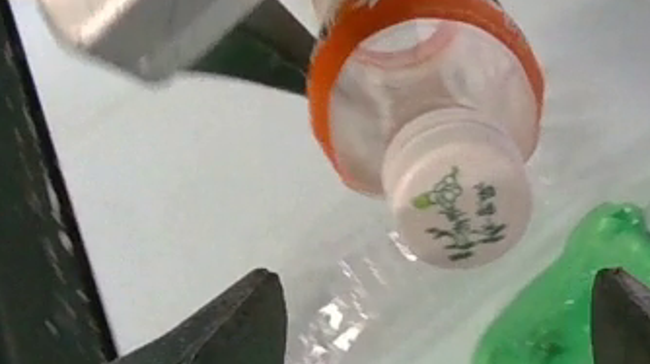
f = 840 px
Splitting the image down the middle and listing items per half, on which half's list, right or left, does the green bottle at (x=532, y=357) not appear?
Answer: left
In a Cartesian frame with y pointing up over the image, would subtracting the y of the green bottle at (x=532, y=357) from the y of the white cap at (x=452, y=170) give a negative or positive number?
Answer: positive
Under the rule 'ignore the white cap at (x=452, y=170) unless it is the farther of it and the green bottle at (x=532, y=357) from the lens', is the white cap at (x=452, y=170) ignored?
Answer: yes
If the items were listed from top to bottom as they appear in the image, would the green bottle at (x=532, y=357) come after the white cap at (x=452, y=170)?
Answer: yes
